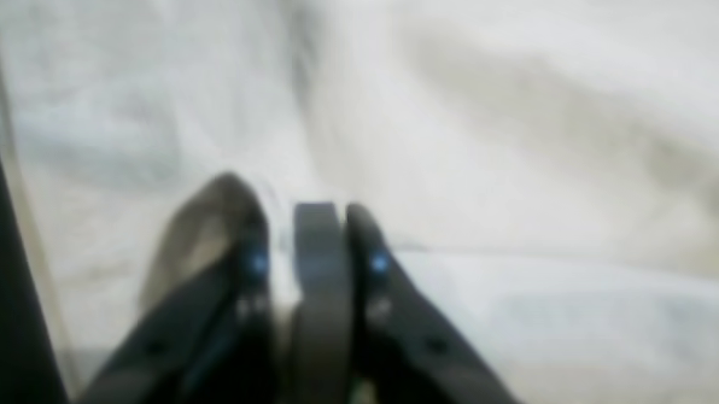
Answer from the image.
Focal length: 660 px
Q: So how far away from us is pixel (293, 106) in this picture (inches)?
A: 5.5 in
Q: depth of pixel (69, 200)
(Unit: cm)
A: 13.4 cm
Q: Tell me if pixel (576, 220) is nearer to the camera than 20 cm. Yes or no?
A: yes
